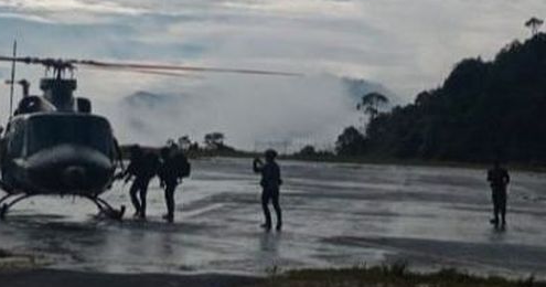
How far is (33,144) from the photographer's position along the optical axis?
26.0 m

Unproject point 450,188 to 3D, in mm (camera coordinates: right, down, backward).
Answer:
(7657, 1930, -53111)

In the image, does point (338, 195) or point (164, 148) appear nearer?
point (164, 148)

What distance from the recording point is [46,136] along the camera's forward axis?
2612cm

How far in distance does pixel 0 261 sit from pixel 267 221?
823 cm

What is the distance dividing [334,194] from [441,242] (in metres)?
18.6

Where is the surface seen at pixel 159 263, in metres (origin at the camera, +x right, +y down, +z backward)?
(-1.68, 1.77, -18.01)

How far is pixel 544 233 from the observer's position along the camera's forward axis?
27850 mm

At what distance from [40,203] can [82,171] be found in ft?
25.9

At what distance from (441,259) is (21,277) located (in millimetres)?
7956

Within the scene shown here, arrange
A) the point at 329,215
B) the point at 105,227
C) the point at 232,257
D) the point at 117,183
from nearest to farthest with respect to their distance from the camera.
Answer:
the point at 232,257 < the point at 105,227 < the point at 329,215 < the point at 117,183

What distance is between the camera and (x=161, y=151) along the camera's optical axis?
2771cm

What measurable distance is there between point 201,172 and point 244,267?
44.5 m

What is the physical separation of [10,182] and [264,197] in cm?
587

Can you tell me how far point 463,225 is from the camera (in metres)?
29.3

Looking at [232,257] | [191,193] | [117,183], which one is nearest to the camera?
[232,257]

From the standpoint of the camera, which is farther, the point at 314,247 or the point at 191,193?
the point at 191,193

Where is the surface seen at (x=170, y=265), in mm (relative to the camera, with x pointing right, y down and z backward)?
(-1497, 1777, -17781)

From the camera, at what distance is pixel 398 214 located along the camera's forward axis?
108 feet

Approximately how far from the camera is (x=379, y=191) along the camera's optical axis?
47007 mm

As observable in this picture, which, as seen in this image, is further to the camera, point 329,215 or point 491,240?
point 329,215

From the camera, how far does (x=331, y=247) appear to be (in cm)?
2210

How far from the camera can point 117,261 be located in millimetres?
18157
